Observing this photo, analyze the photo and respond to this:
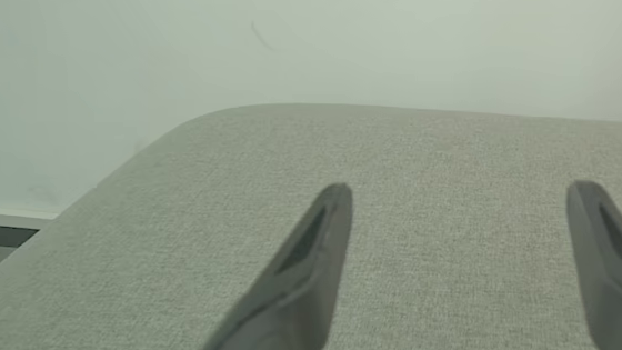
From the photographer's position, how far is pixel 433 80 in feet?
2.127

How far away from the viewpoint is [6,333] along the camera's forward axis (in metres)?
0.318

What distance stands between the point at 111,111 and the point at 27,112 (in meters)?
0.130

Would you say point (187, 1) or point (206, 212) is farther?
point (187, 1)

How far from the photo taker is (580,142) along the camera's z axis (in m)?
0.399

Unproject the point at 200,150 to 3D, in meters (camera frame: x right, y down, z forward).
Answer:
(-0.087, -0.020, 0.483)

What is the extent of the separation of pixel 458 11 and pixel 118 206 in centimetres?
40.9

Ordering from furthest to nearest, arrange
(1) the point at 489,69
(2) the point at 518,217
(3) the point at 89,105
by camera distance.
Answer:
1. (3) the point at 89,105
2. (1) the point at 489,69
3. (2) the point at 518,217

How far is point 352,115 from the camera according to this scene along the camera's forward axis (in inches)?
20.00

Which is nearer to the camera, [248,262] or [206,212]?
[248,262]

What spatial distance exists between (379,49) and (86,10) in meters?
0.371

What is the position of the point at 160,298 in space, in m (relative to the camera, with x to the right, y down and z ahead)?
(-0.077, 0.066, 0.313)

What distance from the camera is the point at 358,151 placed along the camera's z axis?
0.430 meters

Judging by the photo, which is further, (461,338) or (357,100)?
(357,100)

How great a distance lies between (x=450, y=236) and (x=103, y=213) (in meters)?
0.242

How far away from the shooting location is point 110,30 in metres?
0.755

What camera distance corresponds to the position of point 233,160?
45.0 centimetres

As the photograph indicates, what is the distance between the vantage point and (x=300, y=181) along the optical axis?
0.397m

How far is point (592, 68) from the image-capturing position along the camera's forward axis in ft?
1.904

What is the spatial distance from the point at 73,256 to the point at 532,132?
33.8 cm

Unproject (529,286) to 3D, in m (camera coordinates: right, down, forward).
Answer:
(0.112, 0.058, 0.264)

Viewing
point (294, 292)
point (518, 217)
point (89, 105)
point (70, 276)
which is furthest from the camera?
point (89, 105)

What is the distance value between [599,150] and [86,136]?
0.698 metres
